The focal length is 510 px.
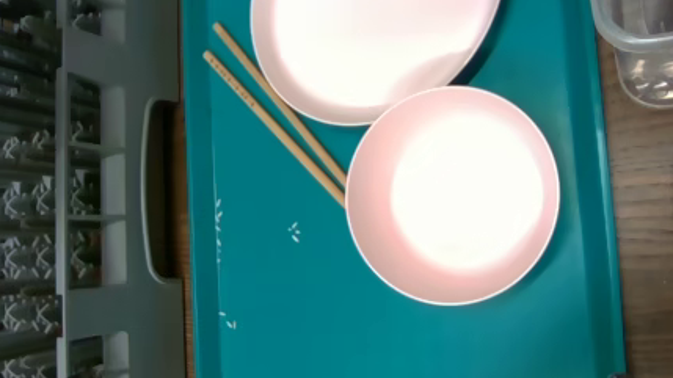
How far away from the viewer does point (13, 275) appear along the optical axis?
51.8 cm

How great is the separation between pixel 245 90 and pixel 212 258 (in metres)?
0.14

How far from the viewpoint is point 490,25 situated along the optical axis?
30.7 cm

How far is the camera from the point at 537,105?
302 mm

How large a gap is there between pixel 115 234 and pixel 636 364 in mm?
361

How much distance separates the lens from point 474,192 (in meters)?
0.31

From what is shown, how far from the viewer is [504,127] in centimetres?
29.8

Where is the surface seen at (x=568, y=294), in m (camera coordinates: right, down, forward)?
(0.133, 0.060, 0.285)

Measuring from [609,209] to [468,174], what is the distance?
0.268 feet

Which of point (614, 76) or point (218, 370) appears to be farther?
point (218, 370)

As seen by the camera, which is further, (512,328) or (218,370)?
(218,370)

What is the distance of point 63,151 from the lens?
0.36m

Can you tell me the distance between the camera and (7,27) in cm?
40.9

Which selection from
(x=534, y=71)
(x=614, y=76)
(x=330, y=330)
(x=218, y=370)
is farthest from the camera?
(x=218, y=370)

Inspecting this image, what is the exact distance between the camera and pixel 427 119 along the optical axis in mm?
311

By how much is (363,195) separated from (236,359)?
182mm

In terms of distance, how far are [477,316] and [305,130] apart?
178mm

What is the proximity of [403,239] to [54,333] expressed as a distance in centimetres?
37.4

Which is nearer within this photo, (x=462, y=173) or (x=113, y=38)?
(x=462, y=173)

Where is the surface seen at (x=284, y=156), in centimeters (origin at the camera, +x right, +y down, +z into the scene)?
(-3.9, -2.5, 38.9)

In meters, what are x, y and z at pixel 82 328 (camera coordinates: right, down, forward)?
(-0.179, 0.099, 0.359)

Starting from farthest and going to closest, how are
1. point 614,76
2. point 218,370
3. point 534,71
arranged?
point 218,370
point 534,71
point 614,76

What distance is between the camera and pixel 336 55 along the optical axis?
0.37 m
